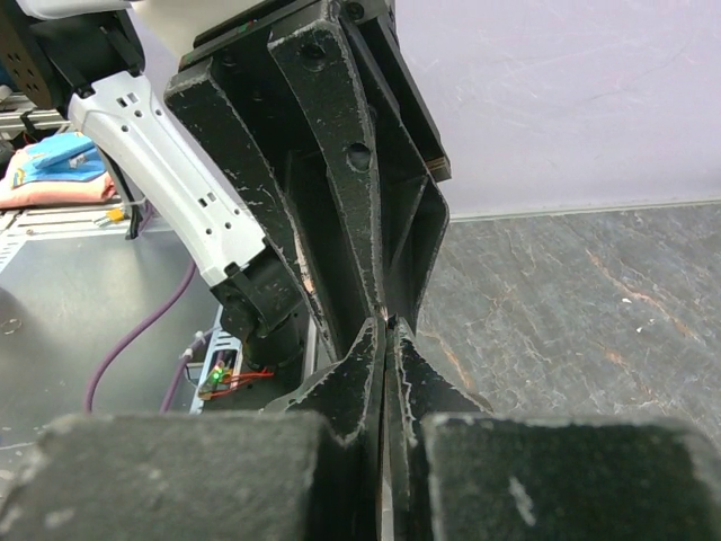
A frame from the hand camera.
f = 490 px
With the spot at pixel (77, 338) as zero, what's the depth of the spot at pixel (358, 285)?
-44 cm
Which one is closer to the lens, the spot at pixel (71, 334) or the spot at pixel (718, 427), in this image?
The spot at pixel (718, 427)
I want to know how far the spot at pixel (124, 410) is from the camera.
53 cm
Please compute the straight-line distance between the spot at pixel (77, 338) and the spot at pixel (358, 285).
57 cm
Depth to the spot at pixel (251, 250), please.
46 cm
